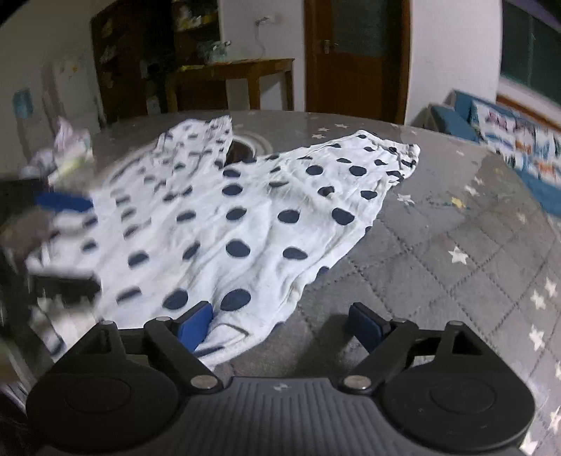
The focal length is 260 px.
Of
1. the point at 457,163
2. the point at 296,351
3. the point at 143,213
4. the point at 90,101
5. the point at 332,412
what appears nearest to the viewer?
the point at 332,412

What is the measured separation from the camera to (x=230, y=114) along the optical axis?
603mm

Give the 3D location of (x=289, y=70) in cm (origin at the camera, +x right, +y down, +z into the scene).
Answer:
(7.6, -140.8, 178.8)

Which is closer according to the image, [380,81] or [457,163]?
[457,163]

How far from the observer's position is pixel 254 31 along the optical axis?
171.7 centimetres

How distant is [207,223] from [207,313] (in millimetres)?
121

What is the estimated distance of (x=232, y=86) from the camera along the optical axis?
2.125m

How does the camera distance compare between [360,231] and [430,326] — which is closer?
[430,326]

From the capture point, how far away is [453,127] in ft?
3.467

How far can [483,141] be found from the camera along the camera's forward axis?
1.277 m

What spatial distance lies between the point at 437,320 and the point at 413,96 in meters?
2.160

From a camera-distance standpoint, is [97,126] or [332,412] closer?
[332,412]

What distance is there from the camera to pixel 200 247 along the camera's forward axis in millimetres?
211

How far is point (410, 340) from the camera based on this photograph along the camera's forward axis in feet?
0.242

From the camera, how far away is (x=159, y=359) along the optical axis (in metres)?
0.071

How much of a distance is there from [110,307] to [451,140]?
2.161ft

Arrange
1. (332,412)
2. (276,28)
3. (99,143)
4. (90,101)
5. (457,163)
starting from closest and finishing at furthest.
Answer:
(332,412) < (457,163) < (99,143) < (276,28) < (90,101)

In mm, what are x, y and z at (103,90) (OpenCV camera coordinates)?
(-2511, -2185, 2598)

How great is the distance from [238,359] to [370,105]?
2433 mm

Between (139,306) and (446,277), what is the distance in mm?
243

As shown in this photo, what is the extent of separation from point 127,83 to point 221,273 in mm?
3767

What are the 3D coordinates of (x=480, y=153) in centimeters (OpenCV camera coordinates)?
(43.5, -19.4, 41.6)

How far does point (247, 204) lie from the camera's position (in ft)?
0.838
